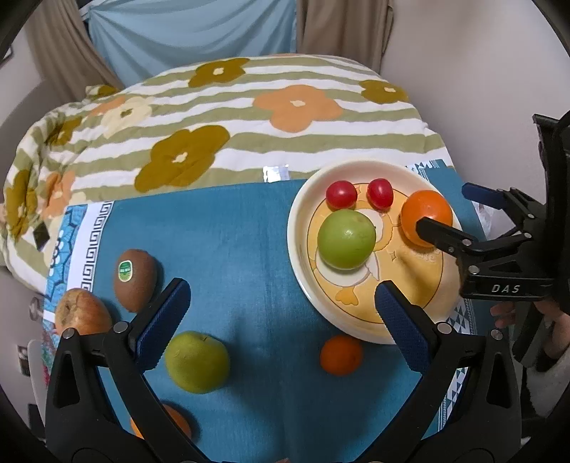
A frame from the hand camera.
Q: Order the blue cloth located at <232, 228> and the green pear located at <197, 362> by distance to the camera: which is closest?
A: The green pear
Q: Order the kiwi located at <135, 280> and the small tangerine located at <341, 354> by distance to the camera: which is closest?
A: The small tangerine
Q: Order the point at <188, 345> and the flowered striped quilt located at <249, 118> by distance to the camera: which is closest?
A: The point at <188, 345>
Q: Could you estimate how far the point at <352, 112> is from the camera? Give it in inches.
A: 25.6 inches
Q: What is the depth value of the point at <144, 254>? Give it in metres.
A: 0.187 metres
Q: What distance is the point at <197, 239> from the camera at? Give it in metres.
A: 0.227 metres
